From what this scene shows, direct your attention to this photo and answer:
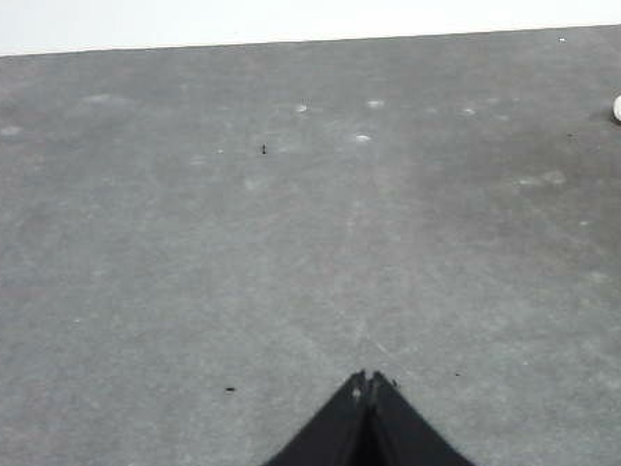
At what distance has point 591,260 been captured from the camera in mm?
337

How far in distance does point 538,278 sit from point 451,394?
0.327 feet

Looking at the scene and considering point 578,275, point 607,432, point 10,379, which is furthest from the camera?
point 578,275

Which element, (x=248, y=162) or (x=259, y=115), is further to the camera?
(x=259, y=115)

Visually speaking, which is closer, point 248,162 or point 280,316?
point 280,316

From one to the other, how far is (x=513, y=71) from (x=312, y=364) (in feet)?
1.401

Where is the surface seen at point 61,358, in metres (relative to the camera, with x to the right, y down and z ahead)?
(-0.115, 0.059, 0.303)

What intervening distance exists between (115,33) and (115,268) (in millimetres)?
434

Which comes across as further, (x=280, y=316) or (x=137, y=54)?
(x=137, y=54)

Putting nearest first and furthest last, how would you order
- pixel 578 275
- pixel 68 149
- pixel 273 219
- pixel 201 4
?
pixel 578 275 < pixel 273 219 < pixel 68 149 < pixel 201 4

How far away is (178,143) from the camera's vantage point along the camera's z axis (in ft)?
1.643

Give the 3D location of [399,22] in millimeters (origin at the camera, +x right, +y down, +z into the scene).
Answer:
(101, -235, 714)

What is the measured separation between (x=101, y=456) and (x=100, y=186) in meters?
0.236

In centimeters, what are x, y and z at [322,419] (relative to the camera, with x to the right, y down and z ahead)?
(0.2, 3.2, 10.6)

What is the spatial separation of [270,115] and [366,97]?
3.52 inches

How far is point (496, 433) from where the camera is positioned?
0.244 meters

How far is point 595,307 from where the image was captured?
0.304 metres

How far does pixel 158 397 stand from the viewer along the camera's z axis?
27.7 cm

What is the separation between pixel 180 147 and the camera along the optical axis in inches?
19.41

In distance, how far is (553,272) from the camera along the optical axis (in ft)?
1.081

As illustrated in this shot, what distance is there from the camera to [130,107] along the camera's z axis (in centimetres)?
57.1

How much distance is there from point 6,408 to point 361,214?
216mm

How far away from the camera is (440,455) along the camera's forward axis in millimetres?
91
